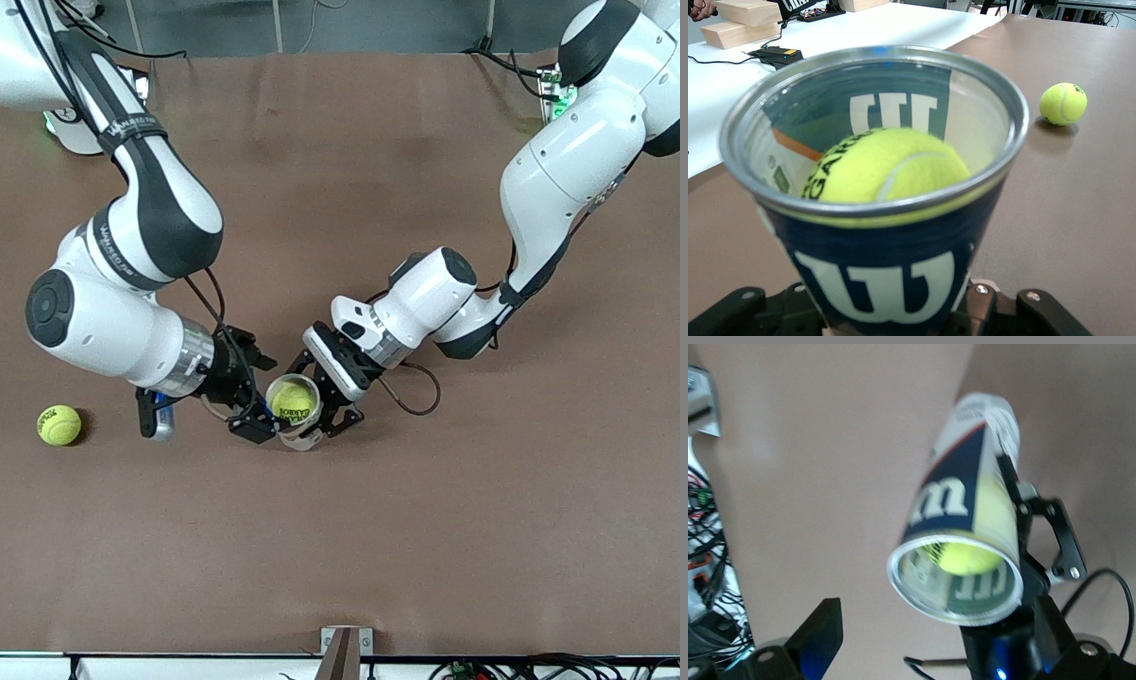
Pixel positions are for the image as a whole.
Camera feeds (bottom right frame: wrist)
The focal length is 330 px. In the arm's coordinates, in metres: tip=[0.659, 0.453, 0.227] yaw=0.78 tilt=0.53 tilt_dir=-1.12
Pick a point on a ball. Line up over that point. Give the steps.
Ball: pixel (956, 557)
Spot straight below the gripper: (954, 538)
Gap right in the picture ≈ 0.001 m
Gap up in the picture ≈ -0.016 m
Picture right, in the arm's axes = (cos(yaw), sin(yaw)) = (cos(0.78), sin(0.78)) = (0.711, 0.703)
Picture up, in the arm's axes = (-sin(yaw), cos(yaw)) = (-0.703, 0.711)
Move = gap right × picture right + gap up × picture up = 0.001 × (0.711, 0.703) + (-0.016) × (-0.703, 0.711) = (0.012, -0.011) m
New position = tip + move = (0.659, 0.453) + (0.012, -0.011) = (0.671, 0.442) m
Length of the move = √(0.012² + (-0.011)²) = 0.016 m
Lined up already (within 0.02 m)? 0.016 < 0.02, so yes
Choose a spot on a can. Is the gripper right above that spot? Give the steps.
Can: pixel (949, 498)
Spot straight below the gripper: (954, 538)
Gap right in the picture ≈ -0.004 m
Gap up in the picture ≈ 0.025 m
Picture right, in the arm's axes = (cos(yaw), sin(yaw)) = (cos(0.78), sin(0.78)) = (0.711, 0.703)
Picture up, in the arm's axes = (-sin(yaw), cos(yaw)) = (-0.703, 0.711)
Move = gap right × picture right + gap up × picture up = -0.004 × (0.711, 0.703) + 0.025 × (-0.703, 0.711) = (-0.020, 0.015) m
New position = tip + move = (0.659, 0.453) + (-0.020, 0.015) = (0.639, 0.468) m
Length of the move = √((-0.020)² + 0.015²) = 0.025 m
Lined up (within 0.02 m)? 0.025 ≥ 0.02, so no
